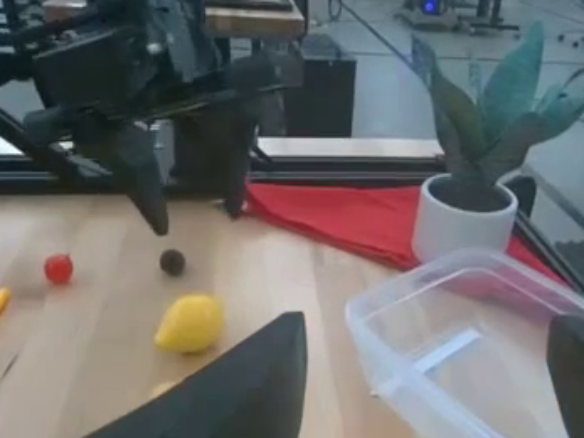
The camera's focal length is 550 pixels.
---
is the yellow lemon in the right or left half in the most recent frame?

left

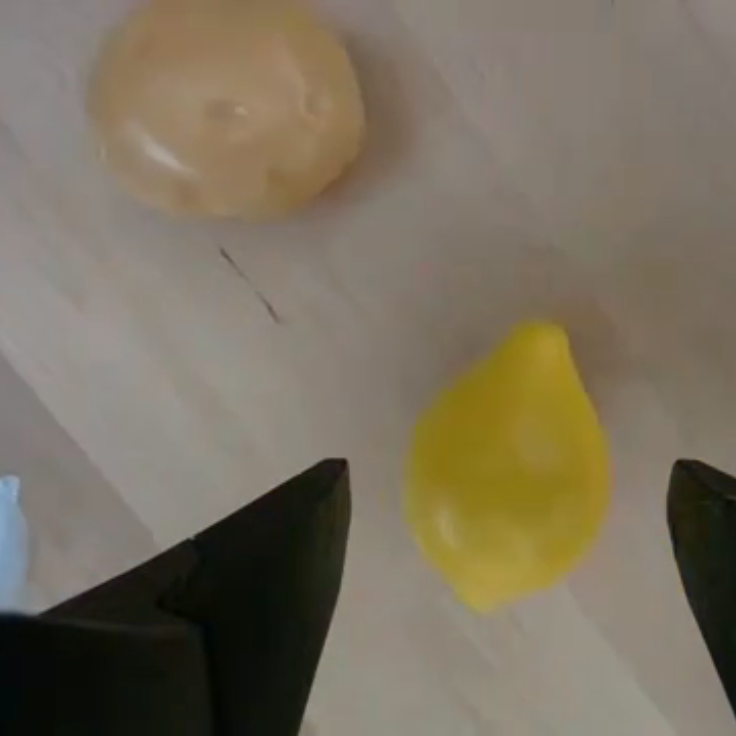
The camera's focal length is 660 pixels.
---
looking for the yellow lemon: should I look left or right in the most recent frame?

right

